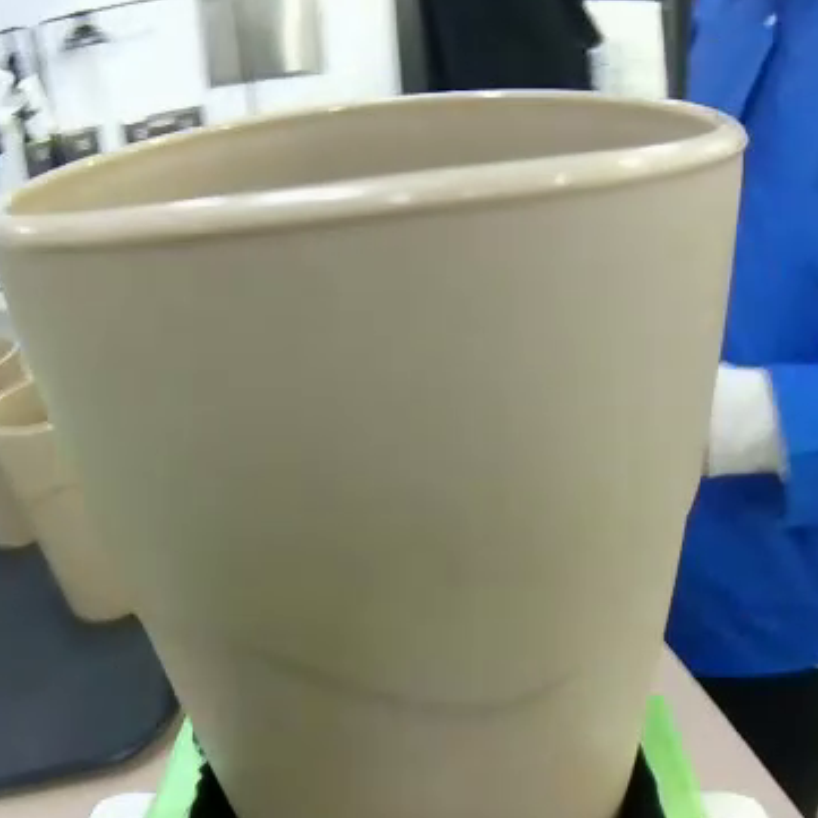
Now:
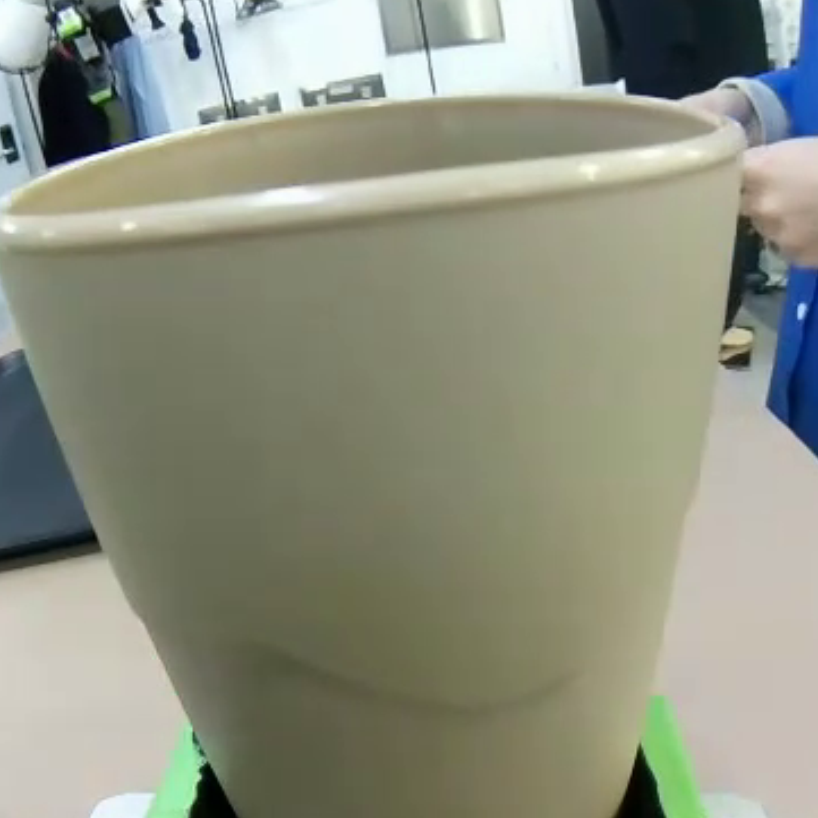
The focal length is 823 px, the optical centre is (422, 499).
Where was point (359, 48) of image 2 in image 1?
[175, 83]
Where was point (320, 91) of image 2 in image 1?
[140, 124]
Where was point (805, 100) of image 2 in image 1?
hidden
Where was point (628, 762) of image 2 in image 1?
on the gripper
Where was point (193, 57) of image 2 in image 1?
[18, 91]
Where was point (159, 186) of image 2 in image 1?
on the gripper
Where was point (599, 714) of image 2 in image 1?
on the gripper
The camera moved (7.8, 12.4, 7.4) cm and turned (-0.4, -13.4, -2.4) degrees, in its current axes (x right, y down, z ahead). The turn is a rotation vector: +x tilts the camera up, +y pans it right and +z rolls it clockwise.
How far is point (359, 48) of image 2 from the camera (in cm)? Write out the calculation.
Same point in image 1: (175, 83)
Lens distortion: too large to triangulate
Depth by eye ≈ 364.4 cm
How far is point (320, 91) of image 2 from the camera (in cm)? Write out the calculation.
Same point in image 1: (140, 124)
Lens distortion: too large to triangulate
Depth by eye ≈ 372.7 cm
